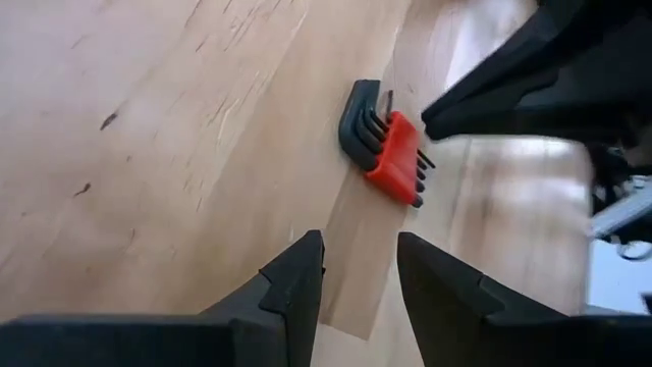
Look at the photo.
Q: How far in front of the end effector tip, along its axis, is the red holder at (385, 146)? Tell me briefly.
A: 4.4 cm in the pointing direction.
Q: Align with the red holder: left or right? Tell me briefly.
A: Right, that's it.
